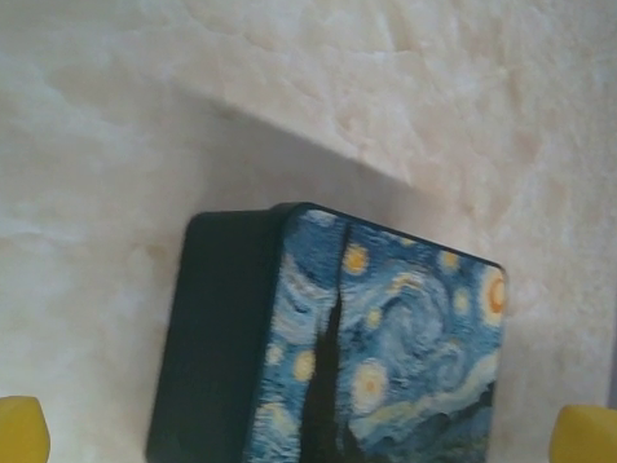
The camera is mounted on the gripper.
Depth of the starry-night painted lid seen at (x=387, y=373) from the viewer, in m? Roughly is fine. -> 0.22 m
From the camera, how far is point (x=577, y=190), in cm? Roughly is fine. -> 56 cm
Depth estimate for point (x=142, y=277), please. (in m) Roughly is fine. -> 0.23 m
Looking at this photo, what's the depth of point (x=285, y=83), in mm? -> 281 mm
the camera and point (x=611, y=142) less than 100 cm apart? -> yes
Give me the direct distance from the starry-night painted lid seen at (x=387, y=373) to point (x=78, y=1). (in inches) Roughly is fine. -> 8 in
